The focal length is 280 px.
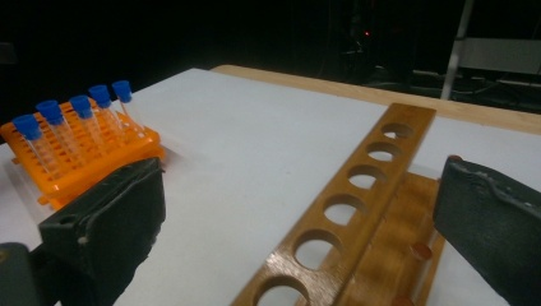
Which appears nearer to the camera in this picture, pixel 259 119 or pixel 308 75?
pixel 259 119

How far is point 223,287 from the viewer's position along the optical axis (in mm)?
210

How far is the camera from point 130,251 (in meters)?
0.069

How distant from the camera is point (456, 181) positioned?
0.253 ft

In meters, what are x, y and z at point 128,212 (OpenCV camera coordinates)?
(-0.035, 0.015, 0.068)

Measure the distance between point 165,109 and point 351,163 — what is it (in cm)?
41.8

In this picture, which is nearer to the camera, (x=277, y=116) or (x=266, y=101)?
(x=277, y=116)

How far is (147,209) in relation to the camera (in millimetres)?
76

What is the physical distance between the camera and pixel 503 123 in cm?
37.3

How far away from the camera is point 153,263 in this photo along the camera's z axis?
23.5 centimetres

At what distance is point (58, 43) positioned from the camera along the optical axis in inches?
32.11

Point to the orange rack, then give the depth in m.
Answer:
[89,163], 0.289 m

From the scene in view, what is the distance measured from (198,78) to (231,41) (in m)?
1.182

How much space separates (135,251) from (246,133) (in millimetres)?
328

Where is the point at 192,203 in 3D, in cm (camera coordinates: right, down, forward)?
(-8.2, 5.3, 29.0)

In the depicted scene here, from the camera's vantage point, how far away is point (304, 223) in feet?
0.467

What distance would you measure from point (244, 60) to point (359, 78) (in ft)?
2.646

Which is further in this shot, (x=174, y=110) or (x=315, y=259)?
(x=174, y=110)
